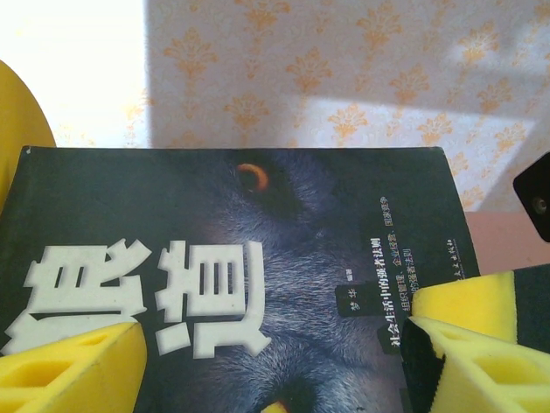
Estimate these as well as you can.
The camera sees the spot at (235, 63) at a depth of 0.400 metres.
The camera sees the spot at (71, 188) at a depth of 0.163 metres.
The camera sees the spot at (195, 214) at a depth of 0.167 metres.
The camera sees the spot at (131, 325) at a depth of 0.084 metres.
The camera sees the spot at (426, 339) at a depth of 0.078 metres.
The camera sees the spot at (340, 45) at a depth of 0.409 metres.
